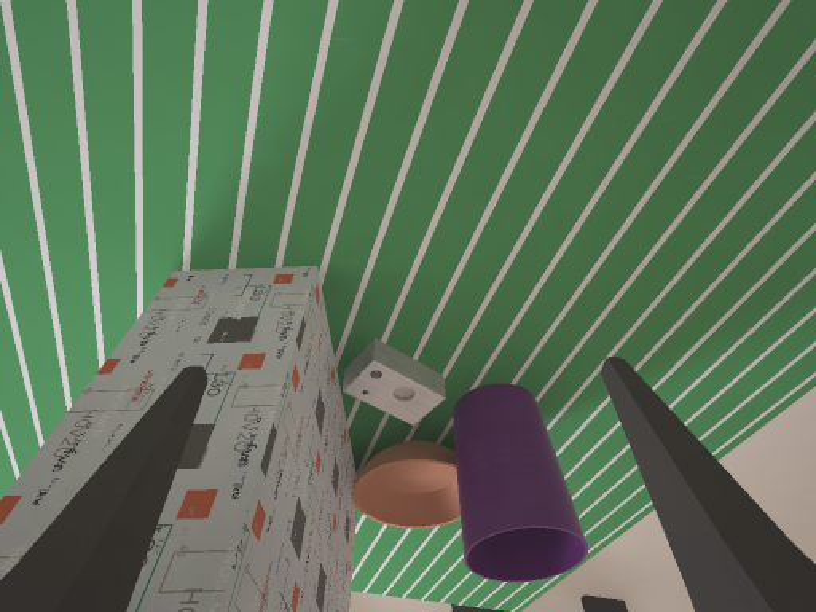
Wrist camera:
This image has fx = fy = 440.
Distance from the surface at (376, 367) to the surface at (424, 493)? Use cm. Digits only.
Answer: 19.0
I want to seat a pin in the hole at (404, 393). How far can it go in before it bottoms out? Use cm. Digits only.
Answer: 0.4
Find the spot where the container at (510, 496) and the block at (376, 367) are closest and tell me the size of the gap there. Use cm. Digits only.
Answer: 2.6
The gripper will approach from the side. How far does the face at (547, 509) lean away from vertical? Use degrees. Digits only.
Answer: 1
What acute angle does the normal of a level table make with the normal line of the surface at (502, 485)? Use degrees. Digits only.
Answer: 89
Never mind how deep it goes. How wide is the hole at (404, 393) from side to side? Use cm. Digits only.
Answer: 1.5
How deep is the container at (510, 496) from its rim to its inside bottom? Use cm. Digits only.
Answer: 10.8
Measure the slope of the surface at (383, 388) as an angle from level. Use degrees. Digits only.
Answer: 0
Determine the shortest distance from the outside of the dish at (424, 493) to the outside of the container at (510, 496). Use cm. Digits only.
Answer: 0.6
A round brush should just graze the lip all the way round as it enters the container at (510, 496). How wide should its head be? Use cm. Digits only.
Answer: 7.1
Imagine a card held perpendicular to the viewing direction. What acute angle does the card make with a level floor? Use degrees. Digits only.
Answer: 37
